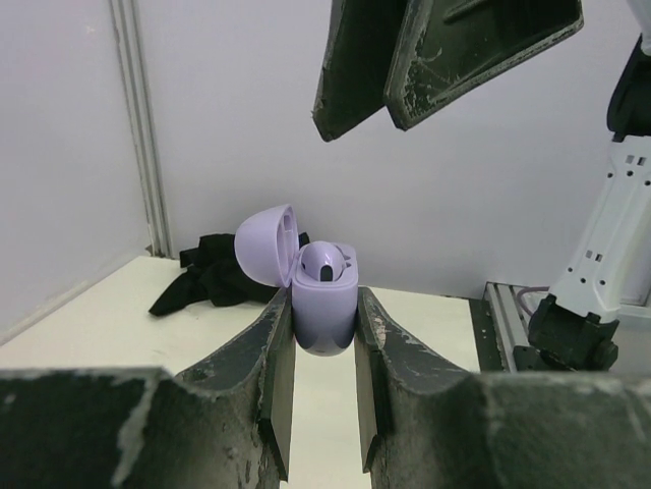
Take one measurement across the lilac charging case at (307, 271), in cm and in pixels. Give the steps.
Physical size ≈ 4.7 cm
Endpoints: (262, 212), (353, 332)
Size in pixels = √((353 − 262)² + (332 − 212)²) = 151 px
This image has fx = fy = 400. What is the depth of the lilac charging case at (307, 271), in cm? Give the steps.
Depth = focal length × physical size / size in pixels = 400 × 4.7 / 151 = 12.5 cm
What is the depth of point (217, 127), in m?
0.80
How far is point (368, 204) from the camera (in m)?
0.79
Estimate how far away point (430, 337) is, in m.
0.64
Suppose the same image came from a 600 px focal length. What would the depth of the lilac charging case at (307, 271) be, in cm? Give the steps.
Depth = focal length × physical size / size in pixels = 600 × 4.7 / 151 = 18.7 cm
